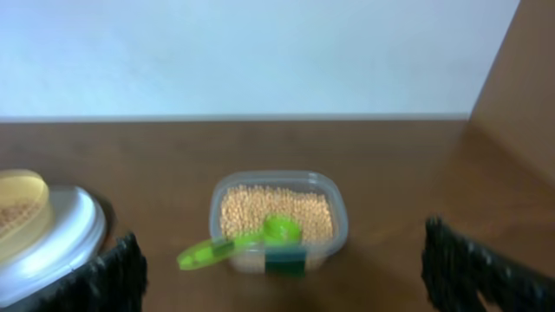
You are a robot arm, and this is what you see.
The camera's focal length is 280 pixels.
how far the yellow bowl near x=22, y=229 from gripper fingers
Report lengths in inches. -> Estimated at 14.3 inches.
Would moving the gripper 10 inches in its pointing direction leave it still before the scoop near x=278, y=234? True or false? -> False.
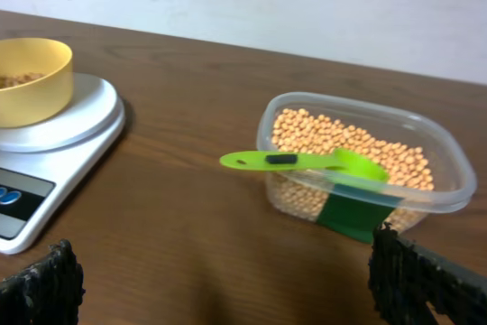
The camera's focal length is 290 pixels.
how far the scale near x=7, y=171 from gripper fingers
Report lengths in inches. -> Estimated at 9.7 inches.
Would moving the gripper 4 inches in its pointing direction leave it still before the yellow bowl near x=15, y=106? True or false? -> True.
